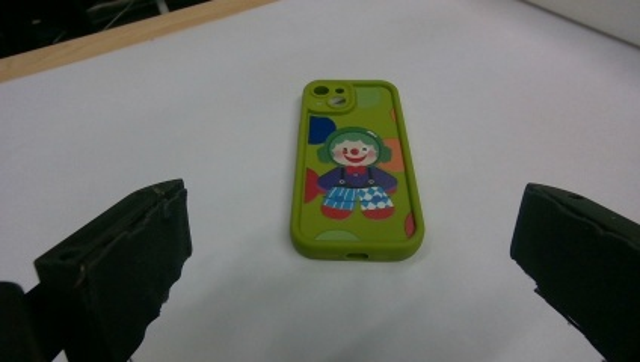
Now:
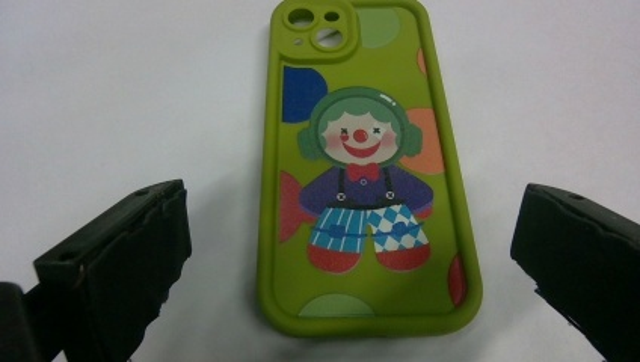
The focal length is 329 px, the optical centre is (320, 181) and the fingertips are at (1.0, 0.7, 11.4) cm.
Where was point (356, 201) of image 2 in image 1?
[351, 184]
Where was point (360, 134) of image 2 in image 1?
[354, 151]
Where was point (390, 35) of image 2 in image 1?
[374, 101]
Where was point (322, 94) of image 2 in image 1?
[332, 130]
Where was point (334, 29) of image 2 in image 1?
[341, 97]
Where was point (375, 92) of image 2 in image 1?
[364, 130]
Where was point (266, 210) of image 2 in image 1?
[297, 186]
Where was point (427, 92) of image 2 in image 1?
[396, 130]
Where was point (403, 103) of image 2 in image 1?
[381, 135]
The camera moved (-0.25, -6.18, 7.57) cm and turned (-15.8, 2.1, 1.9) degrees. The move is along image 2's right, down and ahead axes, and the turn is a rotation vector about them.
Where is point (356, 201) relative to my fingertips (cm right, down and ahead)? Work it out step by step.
In image 1: (351, 184)
Lens distortion: small
Corrected for the turn = (351, 184) rotated by (15.8, -2.1, -1.9) degrees = (338, 90)
Parallax in y = 90 - 201 = -111 px
Pixels from centre = 90 - 181 = -91 px
Depth = (focal length * move down - pixels from centre * move ahead) / parallax = (329 * (-6.18) - (-91) * 7.57) / (-111) = (-2033.22 - (-688.87)) / (-111) = -1344.35 / (-111) = 12.1 cm
Right of the camera = (x - centre x) * depth / focal length = (356 - 320) * 12.1 / 329 = 1.3 cm
Down from the camera = (y - centre y) * depth / focal length = (201 - 181) * 12.1 / 329 = 0.7 cm
From the fingertips = (right, down, depth) - fingertips = (1.3, 0.7, 12.1) - (1.0, 0.7, 11.4) = (0.3, 0.0, 0.7) cm
Would closing now pinch that exact spot? maybe
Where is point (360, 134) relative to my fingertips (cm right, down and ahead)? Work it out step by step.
In image 1: (354, 151)
Lens distortion: small
Corrected for the turn = (354, 151) rotated by (15.8, -2.1, -1.9) degrees = (341, 54)
Parallax in y = 54 - 134 = -80 px
Pixels from centre = 54 - 181 = -127 px
Depth = (focal length * move down - pixels from centre * move ahead) / parallax = (329 * (-6.18) - (-127) * 7.57) / (-80) = (-2033.22 - (-961.39)) / (-80) = -1071.83 / (-80) = 13.4 cm
Right of the camera = (x - centre x) * depth / focal length = (360 - 320) * 13.4 / 329 = 1.6 cm
Down from the camera = (y - centre y) * depth / focal length = (134 - 181) * 13.4 / 329 = -1.9 cm
From the fingertips = (right, down, depth) - fingertips = (1.6, -1.9, 13.4) - (1.0, 0.7, 11.4) = (0.6, -2.6, 2.0) cm
Would closing now pinch that exact spot? no
